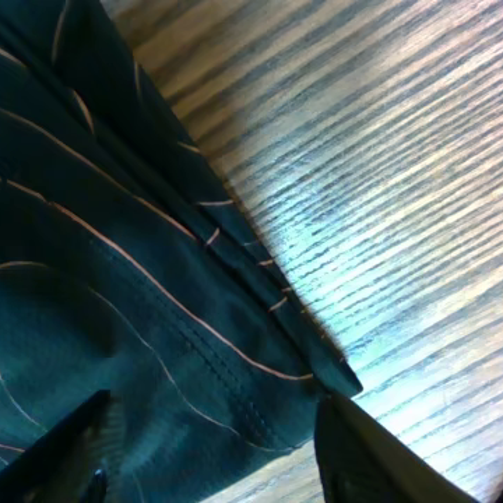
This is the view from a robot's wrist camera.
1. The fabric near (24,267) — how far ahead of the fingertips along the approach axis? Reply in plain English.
Measured along the approach axis, the fingertips are short of the fabric near (24,267) by 1.2 centimetres.
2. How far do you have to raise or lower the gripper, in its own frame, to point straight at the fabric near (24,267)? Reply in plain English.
The up/down offset of the fabric near (24,267) from the tool axis, in the gripper's own frame, is 2.9 centimetres up.
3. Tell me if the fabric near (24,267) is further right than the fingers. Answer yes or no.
No.
